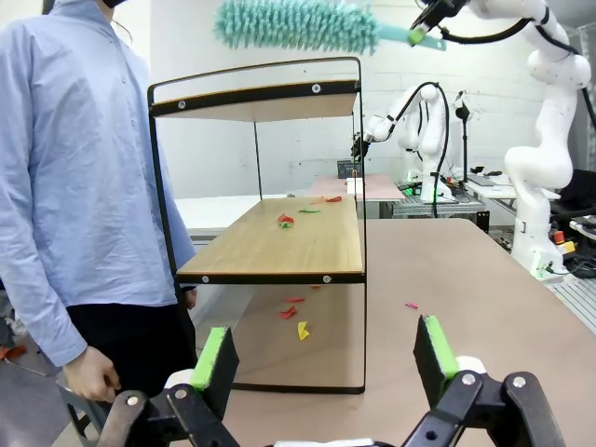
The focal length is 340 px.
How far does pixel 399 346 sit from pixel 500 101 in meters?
3.74

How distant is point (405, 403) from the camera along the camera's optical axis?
1.124ft

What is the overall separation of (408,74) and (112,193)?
11.402 ft

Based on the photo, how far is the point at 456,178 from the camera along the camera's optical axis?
7.781 feet

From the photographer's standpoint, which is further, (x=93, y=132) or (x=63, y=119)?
(x=93, y=132)

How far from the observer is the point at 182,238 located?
598mm

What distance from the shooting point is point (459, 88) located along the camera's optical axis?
3116 mm

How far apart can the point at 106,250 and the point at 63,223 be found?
79mm

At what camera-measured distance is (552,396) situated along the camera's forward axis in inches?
11.75

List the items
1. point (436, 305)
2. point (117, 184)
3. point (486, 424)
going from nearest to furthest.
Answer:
1. point (486, 424)
2. point (117, 184)
3. point (436, 305)

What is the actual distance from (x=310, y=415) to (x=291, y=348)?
137 millimetres

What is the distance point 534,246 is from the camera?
2.700 ft

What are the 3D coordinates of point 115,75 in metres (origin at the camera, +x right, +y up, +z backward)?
(-0.306, 0.266, -0.437)

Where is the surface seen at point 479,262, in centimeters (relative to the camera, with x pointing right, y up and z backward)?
(40.2, -4.9, -70.6)

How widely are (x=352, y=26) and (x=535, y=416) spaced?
51.9 centimetres

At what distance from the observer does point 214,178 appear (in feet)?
8.80

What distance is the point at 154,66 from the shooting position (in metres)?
1.69

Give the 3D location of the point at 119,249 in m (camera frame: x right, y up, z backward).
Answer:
(-0.283, -0.013, -0.461)

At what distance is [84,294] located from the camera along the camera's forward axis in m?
0.42

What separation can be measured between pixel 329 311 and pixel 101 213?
0.40 m

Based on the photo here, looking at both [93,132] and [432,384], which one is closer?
[432,384]

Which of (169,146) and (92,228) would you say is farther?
(169,146)

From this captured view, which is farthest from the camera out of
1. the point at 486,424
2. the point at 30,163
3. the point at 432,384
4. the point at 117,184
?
the point at 117,184
